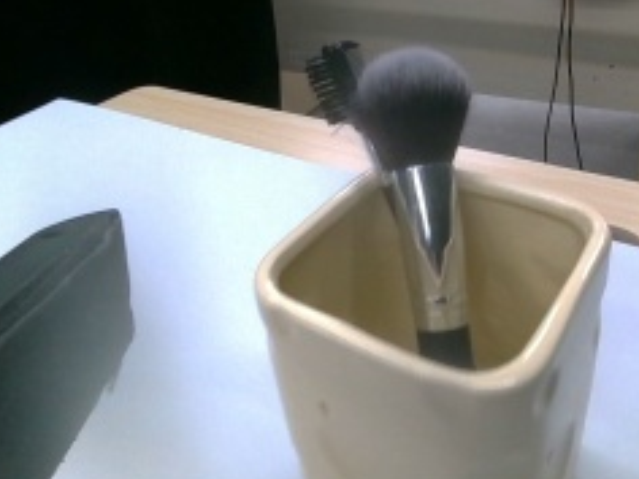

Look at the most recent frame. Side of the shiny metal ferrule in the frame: right.
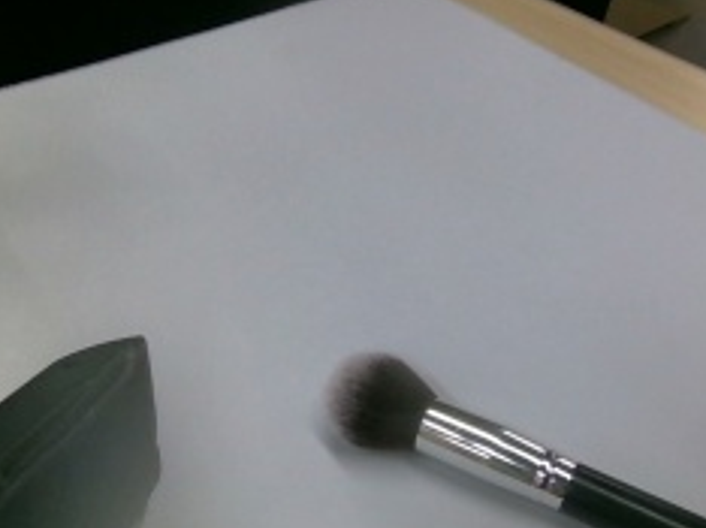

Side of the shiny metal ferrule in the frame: right.
